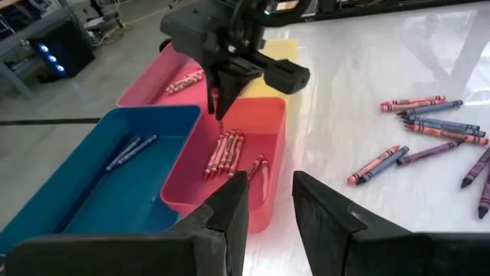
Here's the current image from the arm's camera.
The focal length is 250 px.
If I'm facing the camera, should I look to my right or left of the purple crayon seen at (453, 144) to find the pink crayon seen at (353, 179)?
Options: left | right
right
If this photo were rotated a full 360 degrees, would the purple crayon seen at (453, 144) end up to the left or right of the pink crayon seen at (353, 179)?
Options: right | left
right
